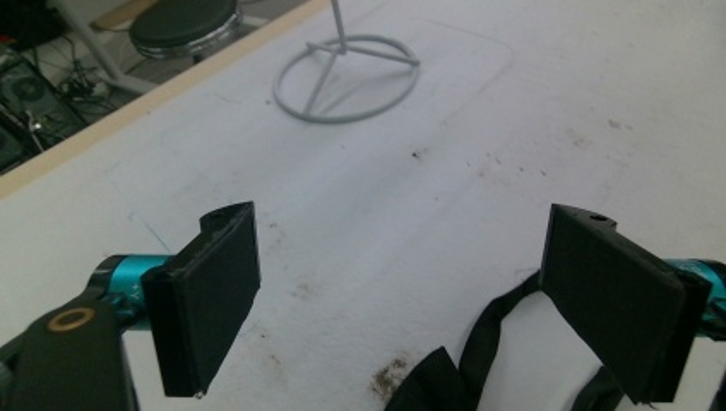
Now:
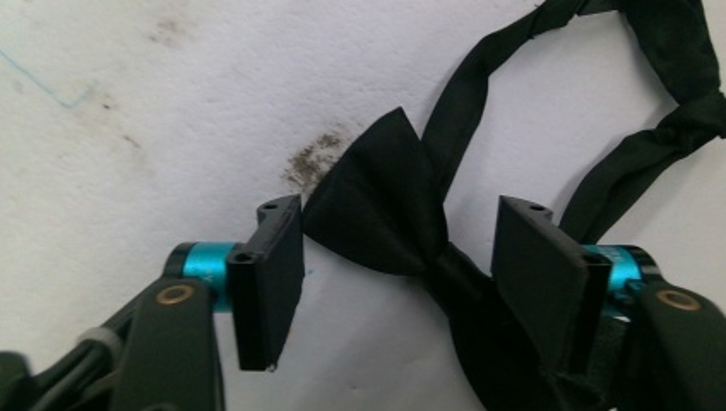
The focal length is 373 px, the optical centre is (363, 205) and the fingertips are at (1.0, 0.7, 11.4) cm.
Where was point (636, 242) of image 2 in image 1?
out of view
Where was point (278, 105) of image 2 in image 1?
[366, 338]
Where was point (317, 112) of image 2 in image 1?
[391, 343]
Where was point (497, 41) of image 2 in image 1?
[502, 302]
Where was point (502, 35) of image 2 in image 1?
[504, 298]
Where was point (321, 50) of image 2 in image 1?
[393, 303]
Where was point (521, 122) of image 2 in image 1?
[527, 353]
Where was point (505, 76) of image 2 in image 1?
[512, 321]
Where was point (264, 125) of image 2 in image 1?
[357, 352]
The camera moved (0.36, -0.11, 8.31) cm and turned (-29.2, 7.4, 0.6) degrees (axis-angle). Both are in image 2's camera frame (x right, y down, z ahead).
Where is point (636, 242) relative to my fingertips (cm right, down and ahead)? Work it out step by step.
Match in image 1: out of view, so can't triangulate
Depth by eye ≈ 11.9 cm
Right of the camera = (x − centre x) × depth ÷ focal length = (636 − 363) × 11.9 ÷ 373 = 8.7 cm
Down from the camera = (y − centre y) × depth ÷ focal length = (242 − 205) × 11.9 ÷ 373 = 1.2 cm
Offset = (right, down, depth) − fingertips = (8.7, 1.2, 11.9) − (1.0, 0.7, 11.4) = (7.7, 0.5, 0.5) cm
Would the fingertips close on that exact spot? no
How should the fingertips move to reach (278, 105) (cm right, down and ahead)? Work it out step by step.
Match in image 1: (366, 338)
Lens distortion: small
Corrected for the turn = (366, 338) rotated by (29.2, -7.4, -0.6) degrees = (318, 142)
Parallax in x = 318 − 278 = 40 px
Pixels from centre = 318 − 363 = -45 px
Depth = (focal length × move right − pixels from centre × move ahead) ÷ parallax = (373 × 0.36 − (-45) × 8.31) ÷ 40 = (134.28 − (-373.95)) ÷ 40 = 508.23 ÷ 40 = 12.7 cm
Right of the camera = (x − centre x) × depth ÷ focal length = (278 − 363) × 12.7 ÷ 373 = -2.9 cm
Down from the camera = (y − centre y) × depth ÷ focal length = (105 − 205) × 12.7 ÷ 373 = -3.4 cm
Offset = (right, down, depth) − fingertips = (-2.9, -3.4, 12.7) − (1.0, 0.7, 11.4) = (-3.9, -4.1, 1.3) cm
Would the fingertips close on that exact spot? no
